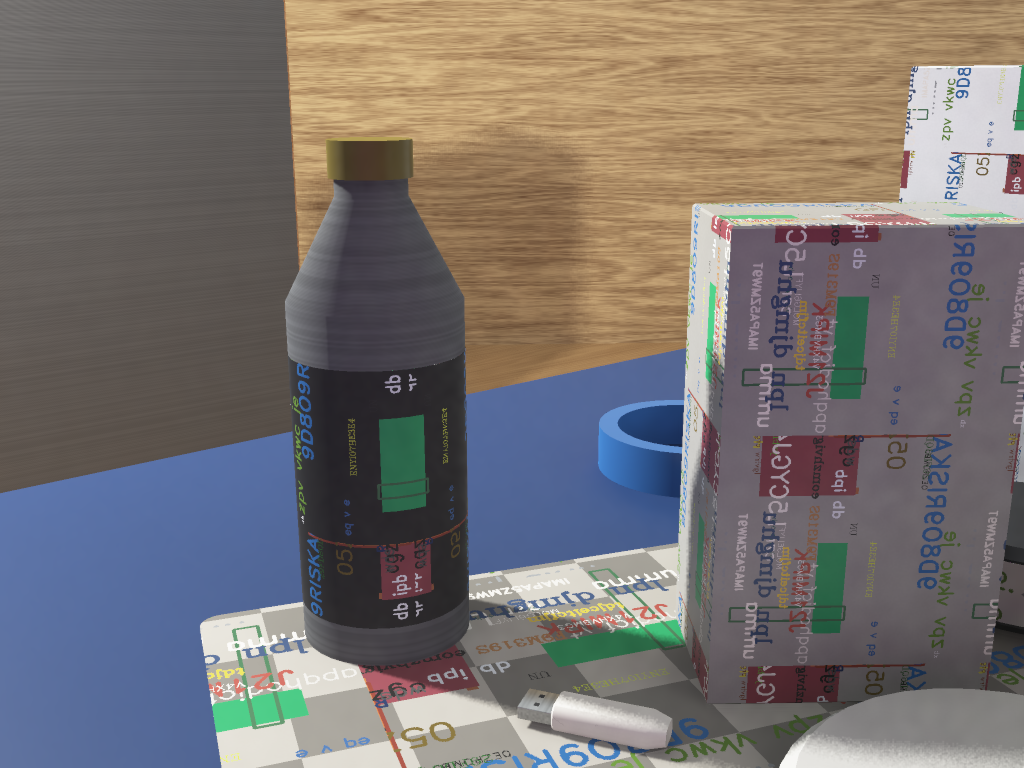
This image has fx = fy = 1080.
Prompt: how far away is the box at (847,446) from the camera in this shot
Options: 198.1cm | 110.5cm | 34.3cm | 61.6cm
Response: 34.3cm

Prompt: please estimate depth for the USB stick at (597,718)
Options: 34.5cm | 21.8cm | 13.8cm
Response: 34.5cm

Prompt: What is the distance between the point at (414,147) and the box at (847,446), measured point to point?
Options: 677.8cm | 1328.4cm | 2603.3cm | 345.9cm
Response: 345.9cm

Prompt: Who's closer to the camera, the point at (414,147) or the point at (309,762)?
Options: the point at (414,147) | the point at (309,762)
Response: the point at (309,762)

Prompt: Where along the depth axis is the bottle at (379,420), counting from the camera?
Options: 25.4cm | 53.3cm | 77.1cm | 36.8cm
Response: 36.8cm

